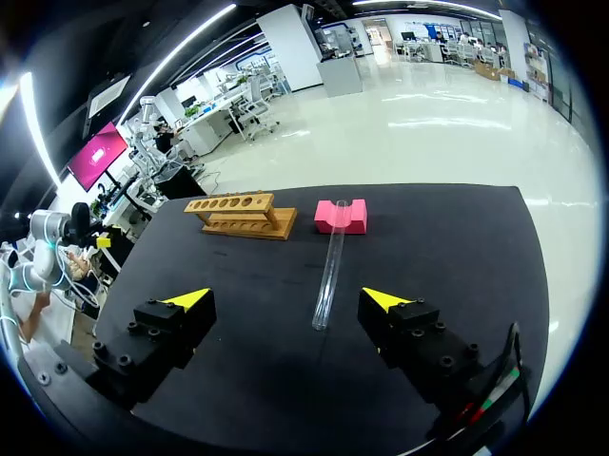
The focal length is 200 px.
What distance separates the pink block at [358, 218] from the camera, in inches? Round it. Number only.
11

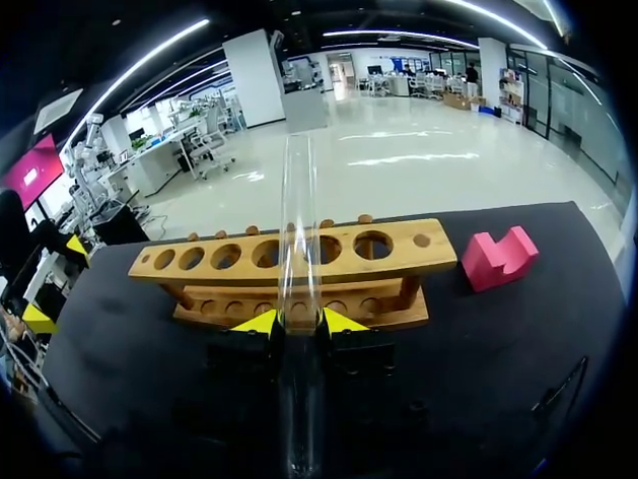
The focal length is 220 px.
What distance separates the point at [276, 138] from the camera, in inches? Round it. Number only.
132

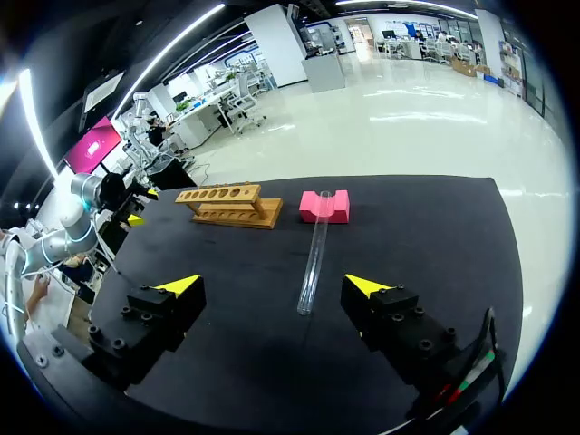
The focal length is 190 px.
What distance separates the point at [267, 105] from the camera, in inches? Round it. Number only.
146

